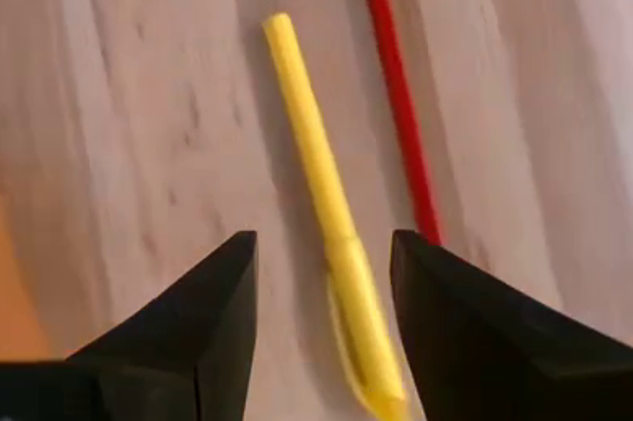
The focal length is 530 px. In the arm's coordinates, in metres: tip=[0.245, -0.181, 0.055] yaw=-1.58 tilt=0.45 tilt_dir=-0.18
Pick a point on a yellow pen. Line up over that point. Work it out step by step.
Yellow pen: pixel (340, 236)
Spot straight below the gripper: (296, 233)
Gap right in the image ≈ 0.013 m
Gap up in the image ≈ -0.001 m
Image right, in the arm's axes = (cos(yaw), sin(yaw)) = (cos(-1.58), sin(-1.58)) = (-0.009, -1.000)
Image up, in the arm's axes = (-sin(yaw), cos(yaw)) = (1.000, -0.009)
Move = gap right · image right + gap up · image up = 0.013 · (-0.009, -1.000) + (-0.001) · (1.000, -0.009) = (-0.001, -0.013) m
Goal = tip + move = (0.245, -0.181) + (-0.001, -0.013) = (0.244, -0.194) m
Length of the move = √((-0.001)² + (-0.013)²) = 0.013 m
Lined up before moving (within 0.02 m)? 0.013 < 0.02, so yes
